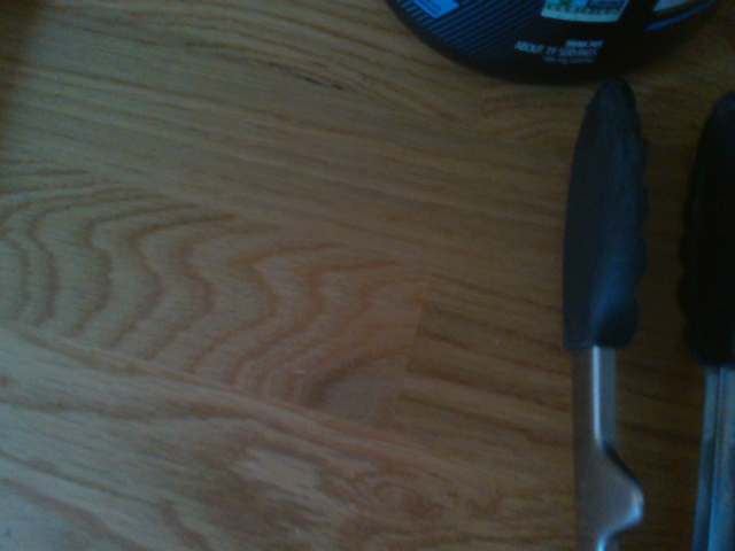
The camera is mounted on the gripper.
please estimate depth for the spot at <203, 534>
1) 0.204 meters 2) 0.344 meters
1
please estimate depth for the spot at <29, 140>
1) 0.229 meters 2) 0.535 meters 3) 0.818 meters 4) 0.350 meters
1
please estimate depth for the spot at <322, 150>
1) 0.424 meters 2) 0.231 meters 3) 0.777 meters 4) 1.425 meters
2
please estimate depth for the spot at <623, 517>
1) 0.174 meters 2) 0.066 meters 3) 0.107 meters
1
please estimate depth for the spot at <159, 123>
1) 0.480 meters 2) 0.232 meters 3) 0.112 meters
2
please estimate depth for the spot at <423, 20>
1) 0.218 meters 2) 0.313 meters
1
